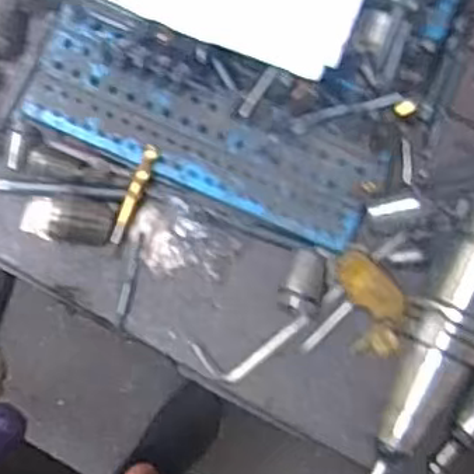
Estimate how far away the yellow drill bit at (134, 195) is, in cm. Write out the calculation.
Opposite edges: (154, 147), (112, 245)
Real size ≈ 7.1 cm
Size in pixels = √((154 - 112)² + (245 - 147)²) = 107 px
Focal length ≈ 800 px
Depth = focal length · real size / size in pixels = 800 · 7.1 / 107 = 53.1 cm
